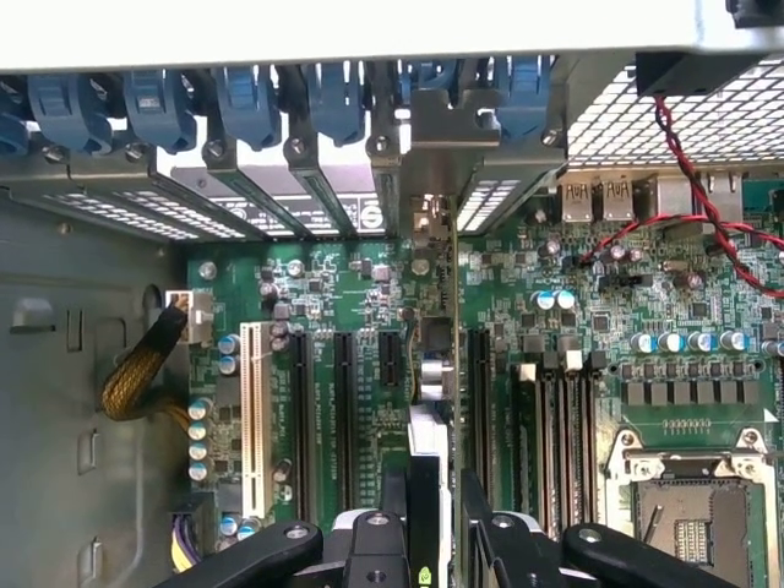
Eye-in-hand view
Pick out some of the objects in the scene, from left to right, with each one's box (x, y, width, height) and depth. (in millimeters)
blue plastic slot clip: [28, 74, 85, 80]; 105 mm
blue plastic slot clip: [124, 69, 73, 85]; 104 mm
green computer motherboard: [189, 219, 595, 368]; 218 mm
blue plastic slot clip: [213, 66, 69, 85]; 105 mm
blue plastic slot clip: [305, 62, 60, 85]; 106 mm
blue plastic slot clip: [401, 60, 58, 44]; 109 mm
blue plastic slot clip: [494, 56, 57, 86]; 101 mm

